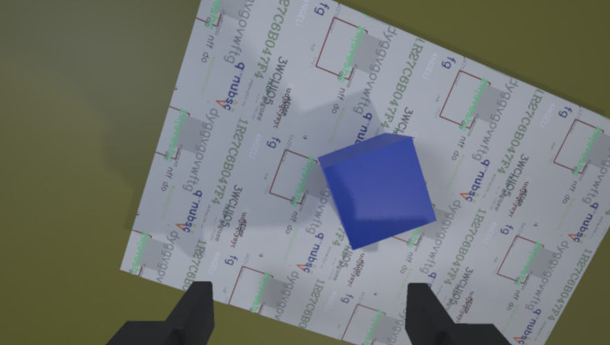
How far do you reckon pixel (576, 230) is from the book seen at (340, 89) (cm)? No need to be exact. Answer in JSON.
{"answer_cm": 14}
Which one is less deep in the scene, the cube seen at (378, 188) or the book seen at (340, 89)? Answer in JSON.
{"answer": "cube"}
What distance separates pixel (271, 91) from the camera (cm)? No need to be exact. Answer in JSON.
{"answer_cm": 14}
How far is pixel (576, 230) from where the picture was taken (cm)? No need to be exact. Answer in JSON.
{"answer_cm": 16}
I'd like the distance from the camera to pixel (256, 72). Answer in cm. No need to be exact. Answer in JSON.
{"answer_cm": 14}
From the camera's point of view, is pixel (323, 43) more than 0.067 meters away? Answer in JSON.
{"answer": true}
